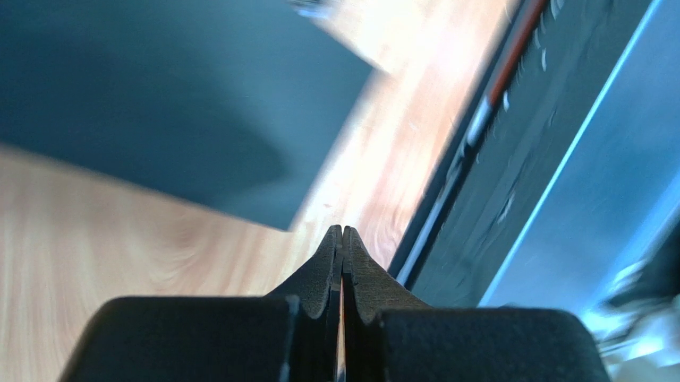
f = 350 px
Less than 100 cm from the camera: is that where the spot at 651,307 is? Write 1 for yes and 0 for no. 1
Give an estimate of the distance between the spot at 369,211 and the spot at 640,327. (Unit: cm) roughly 82.9 cm
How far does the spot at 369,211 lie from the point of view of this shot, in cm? roughly 24.9 cm
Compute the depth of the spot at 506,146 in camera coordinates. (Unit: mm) roughly 287 mm
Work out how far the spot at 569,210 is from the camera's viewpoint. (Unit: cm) roughly 38.7 cm
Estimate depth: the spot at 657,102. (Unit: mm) roughly 377 mm
